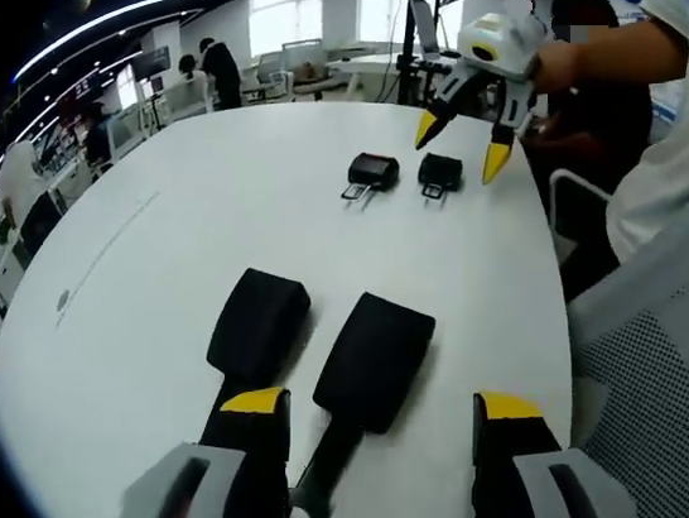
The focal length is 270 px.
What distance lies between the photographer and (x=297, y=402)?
139 millimetres

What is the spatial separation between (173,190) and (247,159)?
12.2 cm

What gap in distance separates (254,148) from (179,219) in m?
0.180

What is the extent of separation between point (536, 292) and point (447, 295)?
81mm

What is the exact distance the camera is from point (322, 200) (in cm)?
26.9

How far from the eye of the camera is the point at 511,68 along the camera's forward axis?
0.575 ft

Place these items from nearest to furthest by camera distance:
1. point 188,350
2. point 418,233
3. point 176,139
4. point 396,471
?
point 396,471 → point 188,350 → point 418,233 → point 176,139

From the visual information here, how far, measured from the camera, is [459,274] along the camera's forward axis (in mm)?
193

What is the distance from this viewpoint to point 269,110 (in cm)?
56.1

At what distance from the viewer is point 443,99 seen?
0.249m

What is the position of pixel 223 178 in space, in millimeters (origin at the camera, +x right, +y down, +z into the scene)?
(-165, -107, 325)

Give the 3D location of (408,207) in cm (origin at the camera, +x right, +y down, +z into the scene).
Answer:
(6.2, -5.0, 25.3)

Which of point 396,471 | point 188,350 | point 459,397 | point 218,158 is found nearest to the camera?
point 396,471

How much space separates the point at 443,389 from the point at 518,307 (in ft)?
0.292

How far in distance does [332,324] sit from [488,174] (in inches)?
8.85

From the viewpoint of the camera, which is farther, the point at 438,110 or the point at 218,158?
the point at 218,158

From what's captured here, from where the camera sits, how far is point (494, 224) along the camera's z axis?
0.756ft

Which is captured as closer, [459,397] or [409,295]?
[459,397]

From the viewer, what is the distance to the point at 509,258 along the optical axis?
20.0 centimetres

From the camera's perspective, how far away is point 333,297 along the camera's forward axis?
18.8 cm

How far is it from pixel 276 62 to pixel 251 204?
11.807 ft

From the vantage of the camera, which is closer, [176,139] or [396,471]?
[396,471]

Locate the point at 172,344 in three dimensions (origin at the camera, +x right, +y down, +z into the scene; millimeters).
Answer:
(-133, 63, 166)
